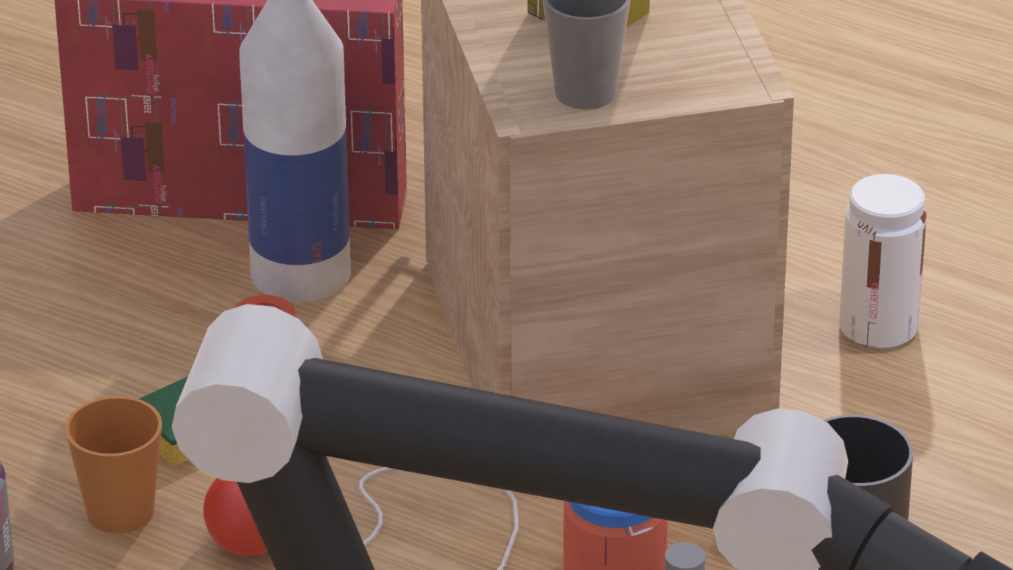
1. what is distance of the cup at (x=586, y=49) to the camera
Use metres.
Approx. 3.05 m
2. how far between the cup at (x=586, y=49) and the jar at (x=883, y=261)
Use metres.
Approx. 0.40 m
3. Which of these two is further from the camera: the jar at (x=883, y=261), the point at (x=259, y=448)?
The jar at (x=883, y=261)
4. Where along the depth axis is the point at (x=88, y=111), counting from the camera in metres?
Approx. 3.48 m
5. how far between the point at (x=197, y=430) and the point at (x=917, y=456)
Use metres.
Approx. 0.88 m
6. Please compute the straight-line distance between the point at (x=44, y=418) and the point at (x=259, y=448). Use metres.
Approx. 0.77 m
